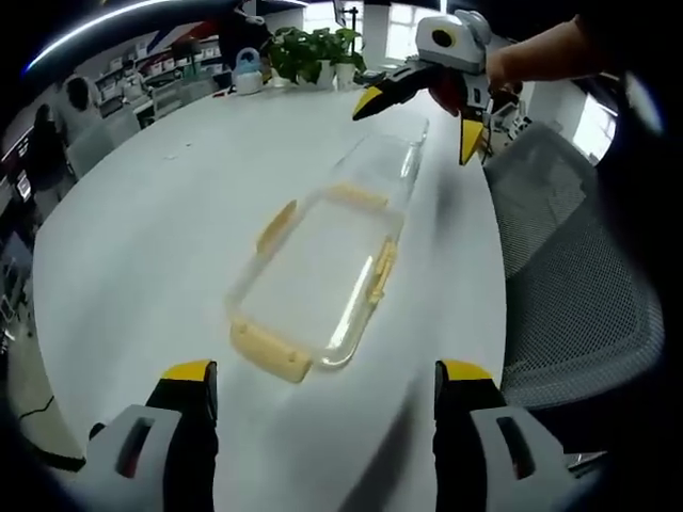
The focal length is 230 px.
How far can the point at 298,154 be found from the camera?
32.5 cm

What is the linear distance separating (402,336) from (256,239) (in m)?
0.162

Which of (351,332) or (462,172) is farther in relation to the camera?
(462,172)

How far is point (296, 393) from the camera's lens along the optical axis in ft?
0.439

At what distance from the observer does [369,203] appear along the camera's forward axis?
25.3 cm

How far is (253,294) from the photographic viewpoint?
179 mm

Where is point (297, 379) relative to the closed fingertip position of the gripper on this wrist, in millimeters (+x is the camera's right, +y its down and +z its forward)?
(-24, 33, 13)

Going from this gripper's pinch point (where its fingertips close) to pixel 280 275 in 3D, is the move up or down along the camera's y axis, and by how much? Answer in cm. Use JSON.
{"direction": "up", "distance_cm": 3.5}

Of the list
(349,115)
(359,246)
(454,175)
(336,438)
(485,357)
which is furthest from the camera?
(349,115)

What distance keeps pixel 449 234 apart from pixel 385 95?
177mm

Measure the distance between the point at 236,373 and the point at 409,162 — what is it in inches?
14.06

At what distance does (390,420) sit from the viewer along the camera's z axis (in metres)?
0.123

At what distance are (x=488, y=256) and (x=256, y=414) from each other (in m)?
0.270

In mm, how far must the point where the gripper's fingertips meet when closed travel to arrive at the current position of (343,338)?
38

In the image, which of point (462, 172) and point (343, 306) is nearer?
point (343, 306)

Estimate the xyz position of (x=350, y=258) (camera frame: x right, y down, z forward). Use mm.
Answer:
(13, 1, 205)

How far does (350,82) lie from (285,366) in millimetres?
924

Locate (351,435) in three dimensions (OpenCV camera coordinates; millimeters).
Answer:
(11, 119, 116)

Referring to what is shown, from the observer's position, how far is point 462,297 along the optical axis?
18.4 centimetres

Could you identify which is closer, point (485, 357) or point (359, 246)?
point (485, 357)

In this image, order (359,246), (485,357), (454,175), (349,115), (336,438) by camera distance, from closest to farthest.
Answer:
(336,438) < (485,357) < (359,246) < (454,175) < (349,115)

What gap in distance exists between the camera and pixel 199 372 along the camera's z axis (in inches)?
3.25

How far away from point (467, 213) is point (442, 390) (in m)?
0.247

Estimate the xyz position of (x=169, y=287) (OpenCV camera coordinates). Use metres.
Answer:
(-0.163, 0.029, 0.176)

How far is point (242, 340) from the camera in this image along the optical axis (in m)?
0.148

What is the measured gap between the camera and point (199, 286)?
18.0 cm

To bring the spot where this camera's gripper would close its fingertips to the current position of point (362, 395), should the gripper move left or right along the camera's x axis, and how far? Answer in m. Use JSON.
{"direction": "right", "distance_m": 0.021}
